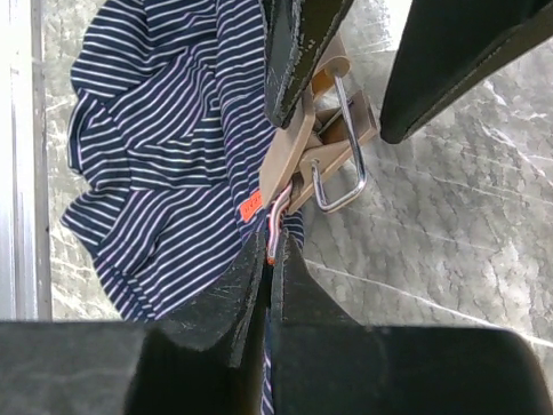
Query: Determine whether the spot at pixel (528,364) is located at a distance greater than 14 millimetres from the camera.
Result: yes
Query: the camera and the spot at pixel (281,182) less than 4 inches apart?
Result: no
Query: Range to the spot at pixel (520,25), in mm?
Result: 98 millimetres.
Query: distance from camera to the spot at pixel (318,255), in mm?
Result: I'd estimate 287 millimetres.
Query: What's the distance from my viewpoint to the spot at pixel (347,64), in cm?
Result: The spot at pixel (347,64) sits about 15.8 centimetres away.
